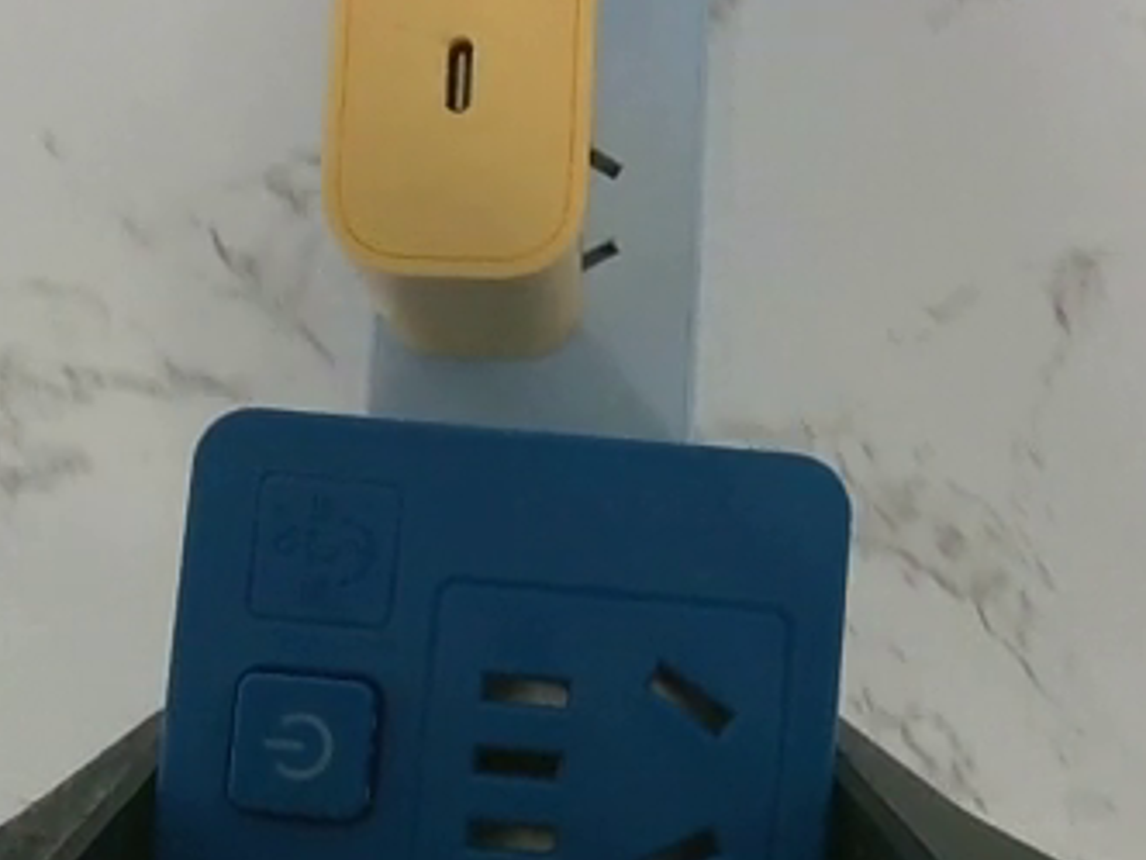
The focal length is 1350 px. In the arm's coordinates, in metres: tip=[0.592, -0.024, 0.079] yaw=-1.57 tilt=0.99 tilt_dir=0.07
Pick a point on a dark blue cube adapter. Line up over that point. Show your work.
Dark blue cube adapter: pixel (502, 723)
Going straight down, the gripper lands at: (490, 740)
Error right in the picture ≈ 0.005 m
Error up in the picture ≈ 0.002 m
Picture right, in the arm's axes = (cos(yaw), sin(yaw)) = (cos(-1.57), sin(-1.57)) = (0.001, -1.000)
Picture up, in the arm's axes = (-sin(yaw), cos(yaw)) = (1.000, 0.001)
Move = error right · picture right + error up · picture up = 0.005 · (0.001, -1.000) + 0.002 · (1.000, 0.001) = (0.002, -0.005) m
Target = tip + move = (0.592, -0.024) + (0.002, -0.005) = (0.594, -0.029) m
Distance to move = √(0.002² + (-0.005)²) = 0.005 m
Lined up before the move (within 0.02 m)? 0.005 < 0.02, so yes
